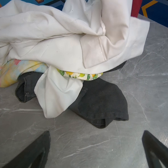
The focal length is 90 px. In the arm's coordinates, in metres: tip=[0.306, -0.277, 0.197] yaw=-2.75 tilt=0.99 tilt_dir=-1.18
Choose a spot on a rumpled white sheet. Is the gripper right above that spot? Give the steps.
Rumpled white sheet: pixel (53, 36)
Spot straight below the gripper: (96, 139)
Error right in the image: about -0.115 m
Error up in the image: about 0.224 m
Image right, in the arm's axes = (cos(yaw), sin(yaw)) = (cos(-2.75), sin(-2.75)) = (-0.924, -0.382)
Image up, in the arm's axes = (-sin(yaw), cos(yaw)) = (0.382, -0.924)
Move = error right * image right + error up * image up = -0.115 * (-0.924, -0.382) + 0.224 * (0.382, -0.924) = (0.192, -0.163) m
New position = tip + move = (0.306, -0.277) + (0.192, -0.163) = (0.498, -0.440) m
Length of the move = sqrt(0.192^2 + (-0.163)^2) = 0.252 m
Lined up (within 0.02 m)? 0.252 >= 0.02, so no
